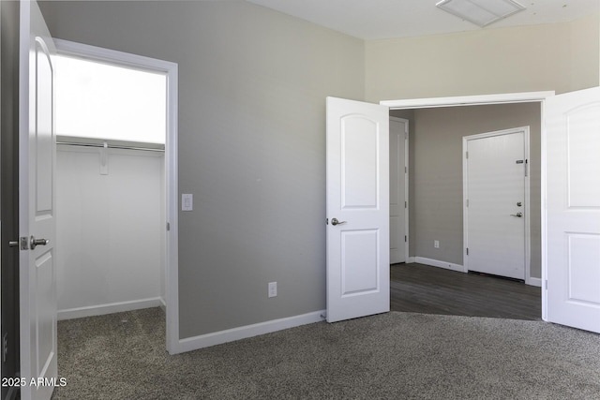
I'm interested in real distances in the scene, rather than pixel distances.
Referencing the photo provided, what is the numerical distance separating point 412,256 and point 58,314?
4.94 m

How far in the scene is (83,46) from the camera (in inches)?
82.4

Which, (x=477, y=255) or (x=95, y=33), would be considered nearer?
(x=95, y=33)

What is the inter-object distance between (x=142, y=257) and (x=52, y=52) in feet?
6.68

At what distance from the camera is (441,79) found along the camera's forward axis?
3.23 meters

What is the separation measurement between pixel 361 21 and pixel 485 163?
304 centimetres

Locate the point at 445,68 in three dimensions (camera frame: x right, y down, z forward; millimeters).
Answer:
(1382, -1245, 3230)

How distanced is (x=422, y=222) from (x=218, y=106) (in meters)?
4.29

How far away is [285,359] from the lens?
2.31 m

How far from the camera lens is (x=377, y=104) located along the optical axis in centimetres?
329

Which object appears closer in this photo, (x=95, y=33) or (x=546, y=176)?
(x=95, y=33)

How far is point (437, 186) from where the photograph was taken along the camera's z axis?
219 inches

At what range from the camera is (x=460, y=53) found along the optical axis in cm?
320

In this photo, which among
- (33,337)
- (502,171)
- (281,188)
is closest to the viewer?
(33,337)

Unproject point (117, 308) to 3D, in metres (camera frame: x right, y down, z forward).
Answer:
(-1.73, 1.03, 3.22)

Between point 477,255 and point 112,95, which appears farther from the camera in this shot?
point 477,255

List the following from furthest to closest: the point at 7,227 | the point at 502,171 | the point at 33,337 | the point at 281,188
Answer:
the point at 502,171, the point at 281,188, the point at 7,227, the point at 33,337

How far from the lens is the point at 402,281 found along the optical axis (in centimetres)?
454

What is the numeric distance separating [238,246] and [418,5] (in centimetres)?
242

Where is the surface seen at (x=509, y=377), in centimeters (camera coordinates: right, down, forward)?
(127, 108, 206)

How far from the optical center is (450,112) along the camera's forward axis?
17.6ft

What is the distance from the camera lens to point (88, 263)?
122 inches

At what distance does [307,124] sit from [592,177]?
237 cm
